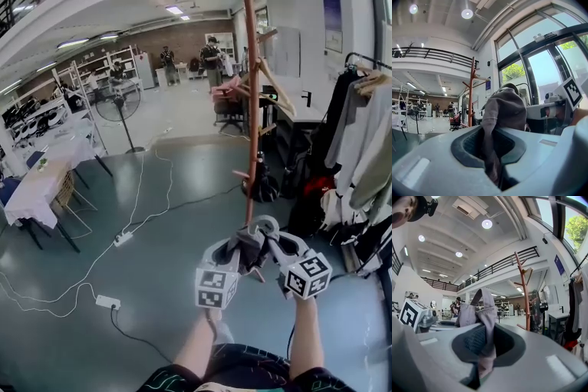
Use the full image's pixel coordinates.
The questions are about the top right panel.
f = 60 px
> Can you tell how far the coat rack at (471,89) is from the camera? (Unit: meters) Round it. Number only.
0.54
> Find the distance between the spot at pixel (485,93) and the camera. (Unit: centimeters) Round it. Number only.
210
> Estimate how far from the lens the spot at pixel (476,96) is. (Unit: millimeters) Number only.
2576
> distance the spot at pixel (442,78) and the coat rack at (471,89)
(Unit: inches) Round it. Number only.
128
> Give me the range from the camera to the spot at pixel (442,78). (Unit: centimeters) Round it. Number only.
250
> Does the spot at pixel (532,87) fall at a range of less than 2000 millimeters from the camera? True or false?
True.
